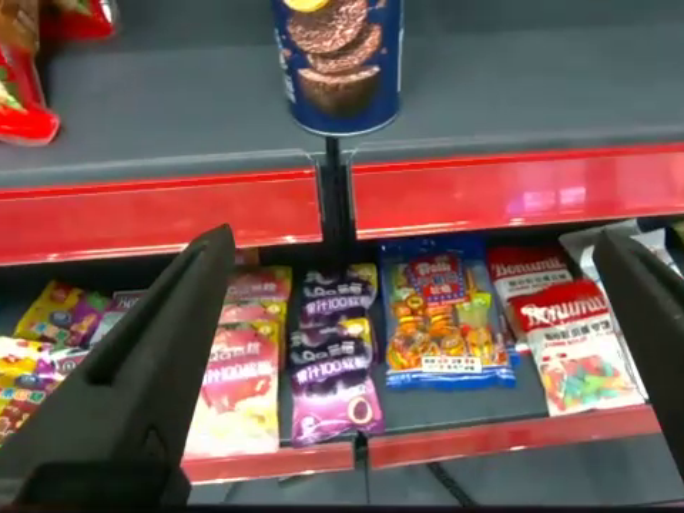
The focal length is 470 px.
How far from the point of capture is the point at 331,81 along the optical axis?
0.239 m

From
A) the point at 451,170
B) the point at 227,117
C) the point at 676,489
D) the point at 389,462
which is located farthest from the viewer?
the point at 676,489

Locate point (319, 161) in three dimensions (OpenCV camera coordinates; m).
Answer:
(-0.011, -0.051, 0.254)

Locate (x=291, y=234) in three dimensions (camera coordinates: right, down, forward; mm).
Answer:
(-27, -12, 261)

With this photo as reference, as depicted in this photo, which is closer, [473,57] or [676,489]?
[473,57]

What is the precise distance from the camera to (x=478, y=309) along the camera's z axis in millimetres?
627

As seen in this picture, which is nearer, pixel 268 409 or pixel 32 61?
pixel 32 61

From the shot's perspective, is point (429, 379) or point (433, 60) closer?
point (433, 60)

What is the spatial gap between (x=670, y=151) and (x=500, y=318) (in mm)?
412

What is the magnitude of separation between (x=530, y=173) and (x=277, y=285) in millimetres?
501

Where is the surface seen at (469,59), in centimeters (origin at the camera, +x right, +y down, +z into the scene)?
(8.8, -13.6, 31.7)

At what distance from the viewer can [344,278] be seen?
0.693 m

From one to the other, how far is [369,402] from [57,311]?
0.472m

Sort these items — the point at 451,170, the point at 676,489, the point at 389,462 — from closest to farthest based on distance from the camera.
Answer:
the point at 451,170, the point at 389,462, the point at 676,489

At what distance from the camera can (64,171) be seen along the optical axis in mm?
258

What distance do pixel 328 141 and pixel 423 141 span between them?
2.08 inches

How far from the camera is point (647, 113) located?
0.848 ft

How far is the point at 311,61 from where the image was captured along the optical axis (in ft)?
0.771

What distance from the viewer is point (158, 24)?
1.224ft

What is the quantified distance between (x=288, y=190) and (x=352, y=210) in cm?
3.6

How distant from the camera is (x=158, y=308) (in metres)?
0.104

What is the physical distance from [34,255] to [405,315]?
0.443 meters

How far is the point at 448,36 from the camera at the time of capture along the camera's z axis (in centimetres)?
34.3
